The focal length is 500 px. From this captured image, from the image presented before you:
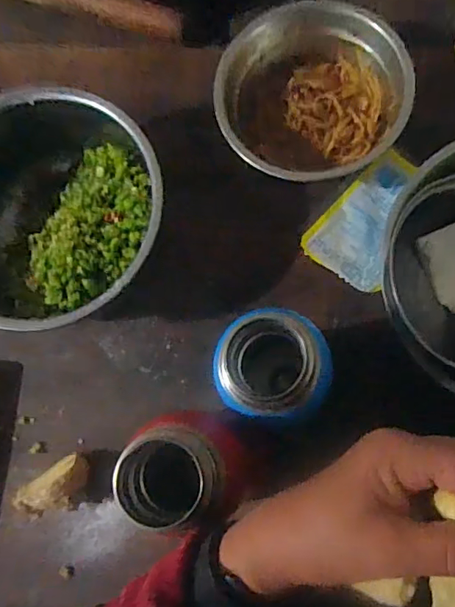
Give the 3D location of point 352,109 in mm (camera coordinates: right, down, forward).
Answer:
(119, -178, 479)

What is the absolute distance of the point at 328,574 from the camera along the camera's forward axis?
194 millimetres

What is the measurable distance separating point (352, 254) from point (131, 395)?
0.241m

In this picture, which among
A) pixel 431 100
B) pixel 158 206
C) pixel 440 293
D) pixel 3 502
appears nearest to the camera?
pixel 440 293

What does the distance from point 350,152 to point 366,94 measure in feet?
0.192

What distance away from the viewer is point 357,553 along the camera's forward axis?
0.626 ft

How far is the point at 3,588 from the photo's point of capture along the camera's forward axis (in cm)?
44.7

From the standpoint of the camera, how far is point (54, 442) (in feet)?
1.546

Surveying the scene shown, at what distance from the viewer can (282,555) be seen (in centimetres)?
20.7

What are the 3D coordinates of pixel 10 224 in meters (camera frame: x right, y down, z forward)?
(-0.190, -0.067, 0.489)

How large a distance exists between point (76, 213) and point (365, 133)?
0.269 metres

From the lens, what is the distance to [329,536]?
19.8 centimetres

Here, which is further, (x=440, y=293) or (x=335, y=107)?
(x=335, y=107)

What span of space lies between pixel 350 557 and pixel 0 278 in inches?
15.85

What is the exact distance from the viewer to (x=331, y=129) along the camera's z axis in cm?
47.9

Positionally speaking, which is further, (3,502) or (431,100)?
(431,100)

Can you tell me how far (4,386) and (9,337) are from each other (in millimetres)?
45

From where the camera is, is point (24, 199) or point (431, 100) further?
point (431, 100)

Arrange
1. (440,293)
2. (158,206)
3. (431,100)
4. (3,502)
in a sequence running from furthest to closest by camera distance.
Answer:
(431,100) > (3,502) > (158,206) > (440,293)

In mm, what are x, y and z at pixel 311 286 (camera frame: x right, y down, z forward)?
(79, -14, 460)

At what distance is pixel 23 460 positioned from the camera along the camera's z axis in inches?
18.38

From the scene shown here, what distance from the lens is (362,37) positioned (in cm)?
46.5

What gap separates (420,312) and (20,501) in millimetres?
367
